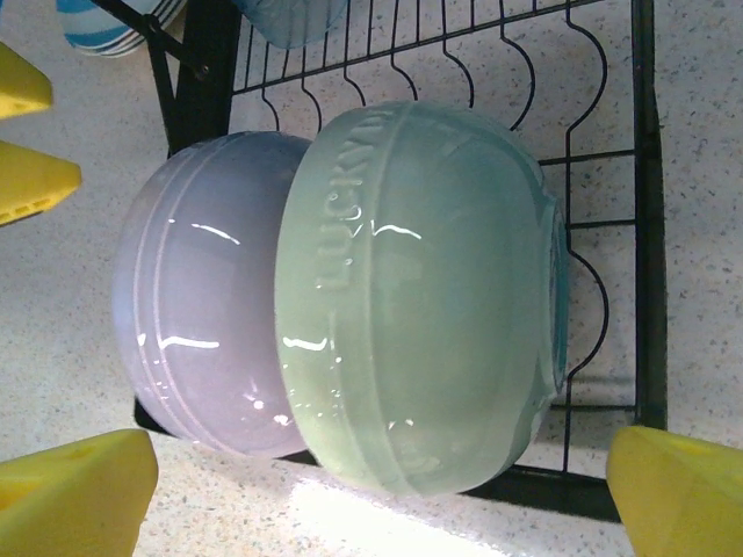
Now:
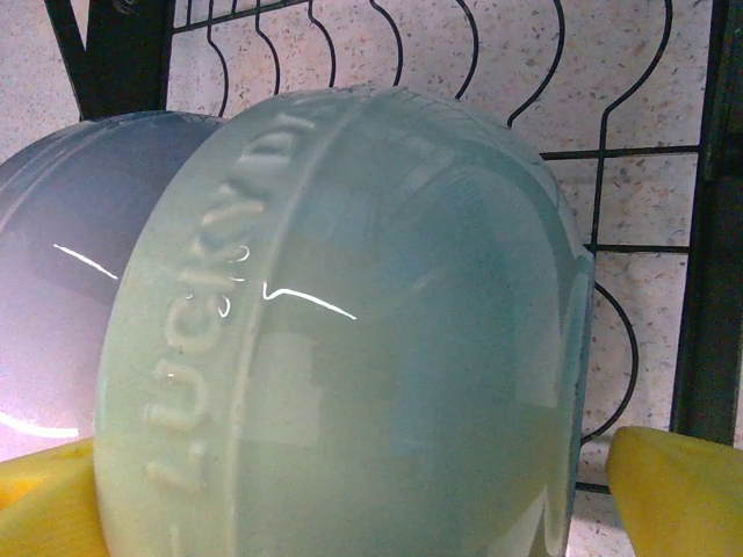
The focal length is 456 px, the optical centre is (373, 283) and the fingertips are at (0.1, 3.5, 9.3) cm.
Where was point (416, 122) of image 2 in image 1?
[442, 117]
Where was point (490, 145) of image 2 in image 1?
[489, 131]
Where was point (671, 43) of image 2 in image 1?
[611, 85]
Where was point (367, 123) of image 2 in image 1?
[415, 118]
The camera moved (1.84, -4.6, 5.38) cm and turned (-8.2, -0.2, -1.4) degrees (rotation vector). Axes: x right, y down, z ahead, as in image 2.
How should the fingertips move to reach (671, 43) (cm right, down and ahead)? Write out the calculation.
Same point in image 1: (611, 85)
Lens distortion: small
Without the rotation = (611, 85) rotated by (8.2, 0.2, 1.4) degrees = (637, 8)
Shift in y = 8 - 43 = -35 px
Pixels from centre = 8 - 283 = -275 px
Depth = (focal length * move down - pixels from centre * move ahead) / shift = (456 * (-4.6) - (-275) * 5.38) / (-35) = (-2097.6 - (-1479.5)) / (-35) = -618.1 / (-35) = 17.7 cm
Right of the camera: about 11.7 cm
Down from the camera: about -9.4 cm
From the fingertips = (right, down, depth) - fingertips = (11.7, -9.4, 17.7) - (0.1, 3.5, 9.3) = (11.6, -12.9, 8.4) cm
Between the fingers? no
